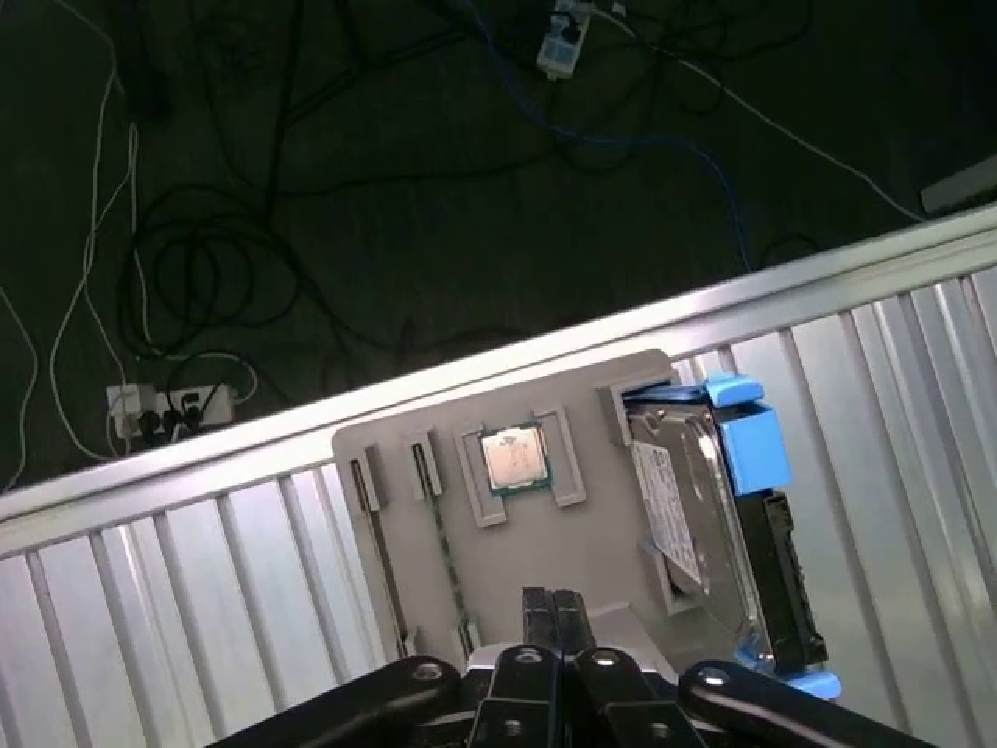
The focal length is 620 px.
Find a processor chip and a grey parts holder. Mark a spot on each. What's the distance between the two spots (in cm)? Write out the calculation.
Processor chip: at (514, 451), depth ≈ 35.5 cm
Grey parts holder: at (452, 541), depth ≈ 36.4 cm
Difference across the image ≈ 6.6 cm
Depth difference = 36.4 − 35.5 = 0.9 cm
Distance = √(difference across the image² + depth difference²) = √(6.6² + 0.9²) = 6.7 cm
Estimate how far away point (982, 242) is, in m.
0.383
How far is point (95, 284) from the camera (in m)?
1.222
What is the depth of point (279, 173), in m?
1.219
